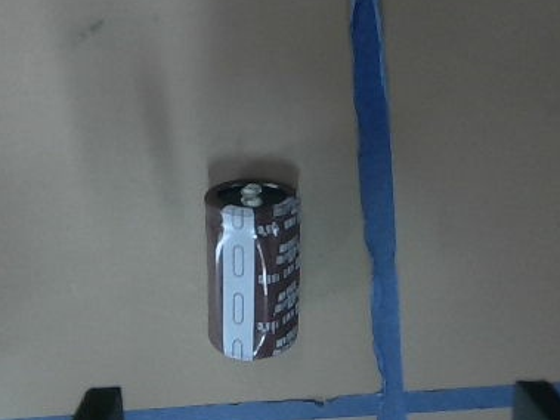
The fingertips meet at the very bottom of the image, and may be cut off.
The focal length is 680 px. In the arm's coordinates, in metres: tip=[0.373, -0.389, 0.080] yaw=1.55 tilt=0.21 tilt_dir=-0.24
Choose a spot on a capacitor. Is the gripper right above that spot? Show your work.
Capacitor: pixel (256, 269)
Going straight down, the gripper lands at: (306, 256)
Offset right in the picture ≈ -0.016 m
Offset up in the picture ≈ 0.010 m
Picture right, in the arm's axes = (cos(yaw), sin(yaw)) = (cos(1.55), sin(1.55)) = (0.021, 1.000)
Picture up, in the arm's axes = (-sin(yaw), cos(yaw)) = (-1.000, 0.021)
Move = offset right × picture right + offset up × picture up = -0.016 × (0.021, 1.000) + 0.010 × (-1.000, 0.021) = (-0.010, -0.016) m
New position = tip + move = (0.373, -0.389) + (-0.010, -0.016) = (0.363, -0.405) m
Distance to move = √((-0.010)² + (-0.016)²) = 0.019 m
Lined up (within 0.02 m)? 0.019 < 0.02, so yes
